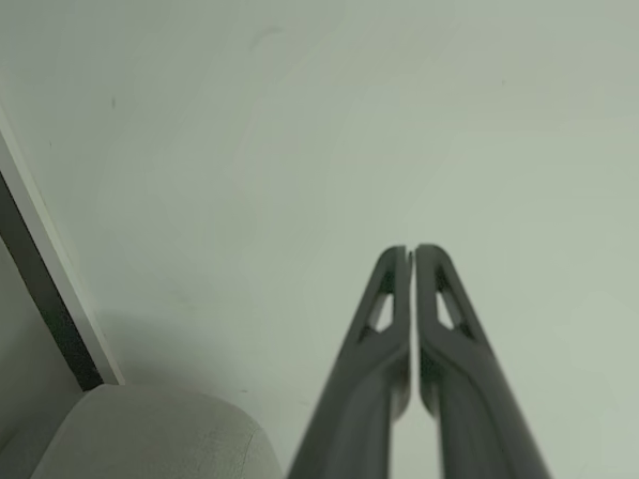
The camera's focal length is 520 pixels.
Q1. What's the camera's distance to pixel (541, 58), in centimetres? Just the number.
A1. 50.2

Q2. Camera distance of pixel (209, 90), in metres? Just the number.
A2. 0.576

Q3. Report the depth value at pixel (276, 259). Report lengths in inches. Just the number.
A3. 27.8

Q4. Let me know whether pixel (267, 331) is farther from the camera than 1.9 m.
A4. no

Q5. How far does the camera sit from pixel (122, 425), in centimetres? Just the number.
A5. 67.6

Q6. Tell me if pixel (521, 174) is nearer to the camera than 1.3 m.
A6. yes

